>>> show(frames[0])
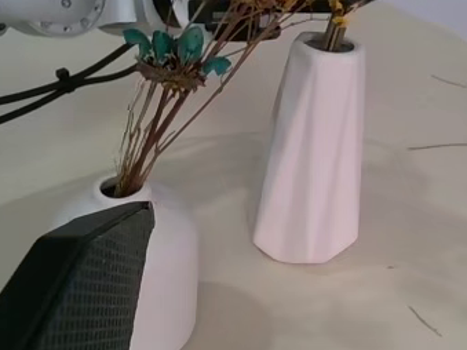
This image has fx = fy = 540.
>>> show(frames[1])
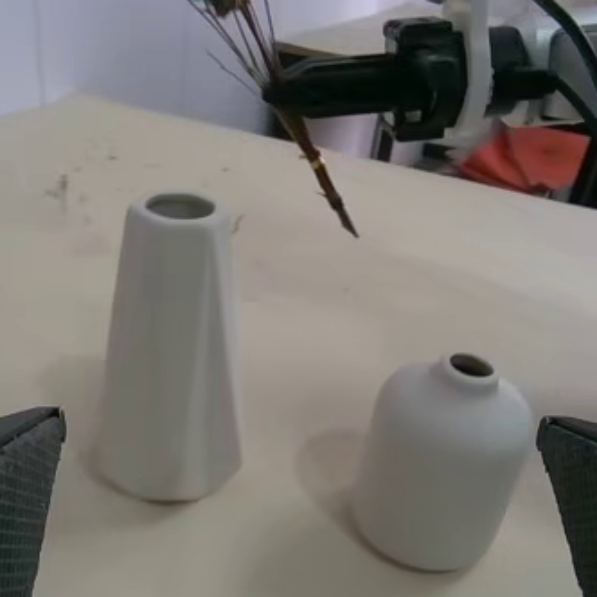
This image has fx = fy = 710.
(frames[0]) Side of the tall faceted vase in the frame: right.
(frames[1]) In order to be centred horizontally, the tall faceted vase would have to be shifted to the right.
